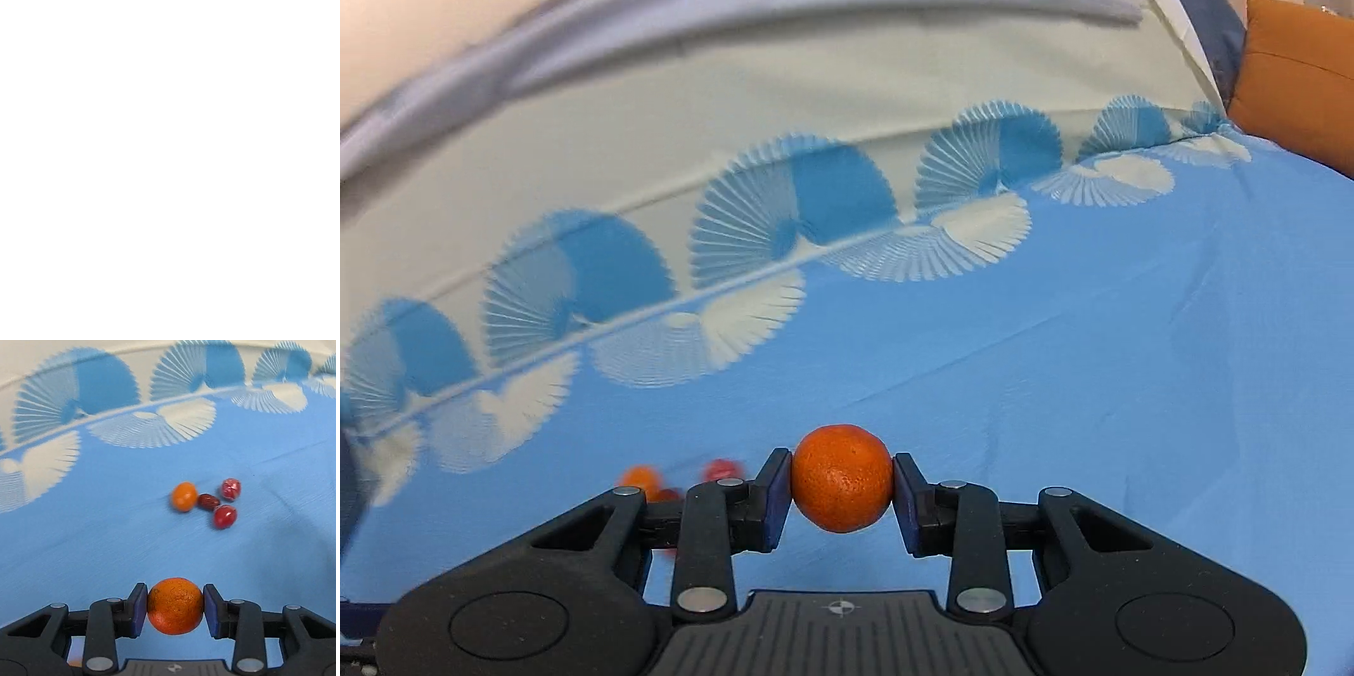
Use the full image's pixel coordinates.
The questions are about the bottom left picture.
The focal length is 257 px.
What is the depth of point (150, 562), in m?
0.310
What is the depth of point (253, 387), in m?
0.595
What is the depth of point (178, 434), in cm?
46.7
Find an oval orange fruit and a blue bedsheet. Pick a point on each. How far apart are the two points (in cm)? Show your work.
Oval orange fruit: at (184, 496), depth ≈ 34.3 cm
Blue bedsheet: at (47, 538), depth ≈ 33.9 cm
Gap in the image plane ≈ 20.8 cm
Depth gap = 34.3 - 33.9 = 0.4 cm
Distance = √(gap in the image plane² + depth gap²) = √(20.8² + 0.4²) = 20.8 cm
